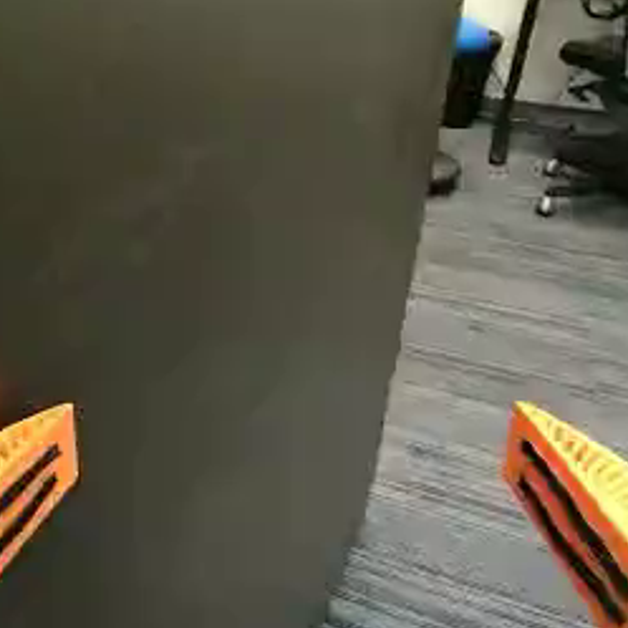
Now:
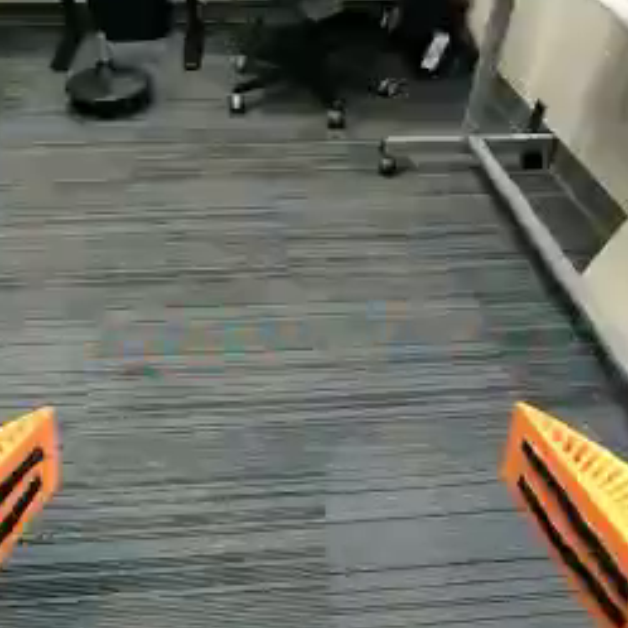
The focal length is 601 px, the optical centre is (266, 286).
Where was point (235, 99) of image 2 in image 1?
[544, 202]
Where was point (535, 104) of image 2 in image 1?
out of view
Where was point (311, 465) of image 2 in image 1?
hidden
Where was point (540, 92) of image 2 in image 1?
out of view
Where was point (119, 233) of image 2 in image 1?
[414, 307]
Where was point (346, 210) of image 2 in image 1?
out of view
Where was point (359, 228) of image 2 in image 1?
out of view
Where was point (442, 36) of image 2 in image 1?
out of view
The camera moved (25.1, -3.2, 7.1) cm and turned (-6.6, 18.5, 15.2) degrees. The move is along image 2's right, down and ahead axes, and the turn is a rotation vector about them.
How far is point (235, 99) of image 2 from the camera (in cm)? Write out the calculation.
In image 1: (544, 202)
Lens distortion: small
With the camera's turn undone = (544, 202) rotated by (6.6, -18.5, -15.2) degrees = (301, 98)
Shift in x = 301 - 235 = 66 px
Pixels from centre = 301 - 266 = 35 px
Depth = (focal length × move right - pixels from centre × move ahead) / shift = (601 × 25.1 - 35 × 7.1) / 66 = (15085.1 - 248.5) / 66 = 14836.6 / 66 = 224.8 cm
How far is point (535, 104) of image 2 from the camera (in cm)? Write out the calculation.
In image 1: out of view, so can't triangulate
Estimated depth ≈ 205.0 cm
